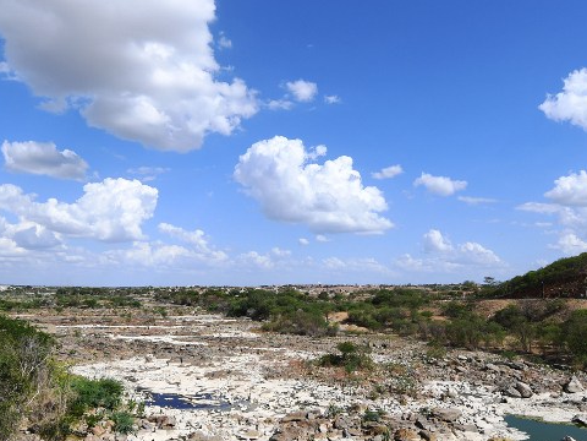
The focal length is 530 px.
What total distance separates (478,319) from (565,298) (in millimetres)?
25841

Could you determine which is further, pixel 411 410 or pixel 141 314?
pixel 141 314

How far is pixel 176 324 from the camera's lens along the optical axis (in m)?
66.0

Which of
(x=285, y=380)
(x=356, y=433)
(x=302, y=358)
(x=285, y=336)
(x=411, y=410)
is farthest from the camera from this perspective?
(x=285, y=336)

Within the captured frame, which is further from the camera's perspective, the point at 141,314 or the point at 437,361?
the point at 141,314

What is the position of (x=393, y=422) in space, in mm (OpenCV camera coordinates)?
(3756, 7603, 19446)

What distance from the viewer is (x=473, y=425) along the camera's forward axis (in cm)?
1963

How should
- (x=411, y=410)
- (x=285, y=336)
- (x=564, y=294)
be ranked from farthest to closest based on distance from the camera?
1. (x=564, y=294)
2. (x=285, y=336)
3. (x=411, y=410)

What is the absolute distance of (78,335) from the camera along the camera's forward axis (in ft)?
165

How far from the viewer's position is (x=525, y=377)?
29.3 meters

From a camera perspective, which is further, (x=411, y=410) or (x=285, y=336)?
(x=285, y=336)

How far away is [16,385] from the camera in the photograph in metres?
14.9

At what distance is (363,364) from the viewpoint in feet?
102

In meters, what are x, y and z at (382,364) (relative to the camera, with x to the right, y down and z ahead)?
(5.59, 9.10, 32.75)

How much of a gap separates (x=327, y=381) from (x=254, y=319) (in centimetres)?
4536

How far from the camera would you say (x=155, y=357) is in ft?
124

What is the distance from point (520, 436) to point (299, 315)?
38477 mm

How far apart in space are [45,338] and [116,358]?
13.2m

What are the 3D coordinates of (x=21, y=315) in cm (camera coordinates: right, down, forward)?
(-3898, 1376, 7658)

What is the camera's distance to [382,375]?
29.6 metres

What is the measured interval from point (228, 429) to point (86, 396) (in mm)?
5710

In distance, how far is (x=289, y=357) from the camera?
3758 centimetres

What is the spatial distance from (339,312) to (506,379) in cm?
4216
